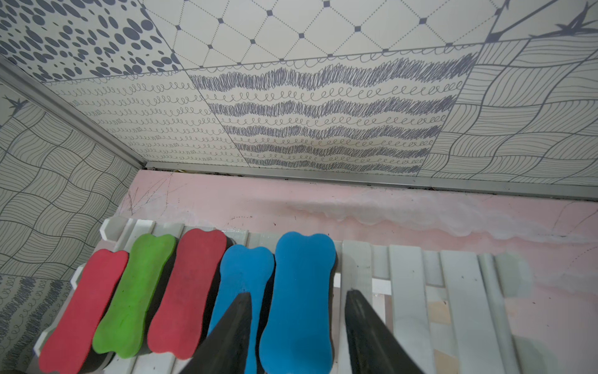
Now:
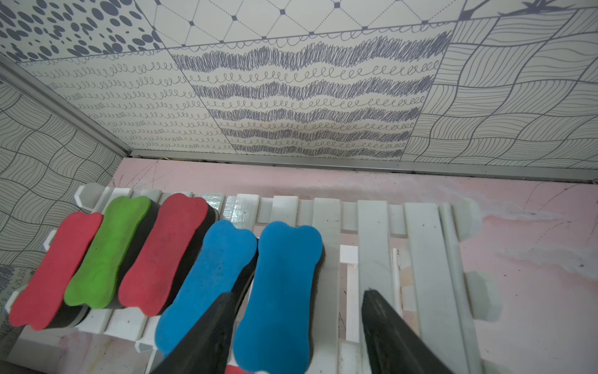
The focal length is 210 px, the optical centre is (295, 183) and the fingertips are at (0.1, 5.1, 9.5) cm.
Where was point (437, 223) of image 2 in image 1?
[478, 275]
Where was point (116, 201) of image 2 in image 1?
[141, 238]
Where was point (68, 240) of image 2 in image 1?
[95, 279]
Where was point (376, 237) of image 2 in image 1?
[411, 289]
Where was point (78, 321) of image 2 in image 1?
[104, 365]
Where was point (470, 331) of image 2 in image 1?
out of view
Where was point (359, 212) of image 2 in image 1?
[391, 258]
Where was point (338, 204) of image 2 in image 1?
[368, 248]
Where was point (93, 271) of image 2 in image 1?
[121, 316]
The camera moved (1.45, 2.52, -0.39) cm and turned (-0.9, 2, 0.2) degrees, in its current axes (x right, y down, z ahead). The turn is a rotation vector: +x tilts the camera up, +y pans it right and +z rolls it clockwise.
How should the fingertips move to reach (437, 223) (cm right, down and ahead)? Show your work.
In image 1: (478, 275)
Lens distortion: small
With the camera's turn undone = (478, 275) rotated by (0.9, -2, -0.2) degrees = (465, 268)
Parallax in y = 268 - 223 = 45 px
Pixels from centre = 268 - 183 = 85 px
Depth = (focal length * move down - pixels from centre * move ahead) / parallax = (210 * 2.52 - 85 * (-0.39)) / 45 = (529.2 - (-33.15)) / 45 = 562.35 / 45 = 12.5 cm
Right of the camera ~ 8.5 cm
Down from the camera ~ 2.2 cm
From the fingertips = (right, down, depth) - fingertips = (8.5, 2.2, 12.5) - (0.1, 5.1, 9.5) = (8.4, -2.9, 3.0) cm
Would closing now pinch that exact spot? no
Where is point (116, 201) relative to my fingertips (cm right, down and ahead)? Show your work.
In image 1: (141, 238)
Lens distortion: small
With the camera's turn undone = (141, 238) rotated by (0.9, -2, -0.2) degrees = (130, 236)
Parallax in y = 236 - 201 = 35 px
Pixels from centre = 236 - 183 = 53 px
Depth = (focal length * move down - pixels from centre * move ahead) / parallax = (210 * 2.52 - 53 * (-0.39)) / 35 = (529.2 - (-20.67)) / 35 = 549.87 / 35 = 15.7 cm
Right of the camera = (x - centre x) * depth / focal length = (116 - 295) * 15.7 / 210 = -13.4 cm
Down from the camera = (y - centre y) * depth / focal length = (201 - 183) * 15.7 / 210 = 1.3 cm
From the fingertips = (right, down, depth) - fingertips = (-13.4, 1.3, 15.7) - (0.1, 5.1, 9.5) = (-13.5, -3.8, 6.2) cm
Would closing now pinch that exact spot? no
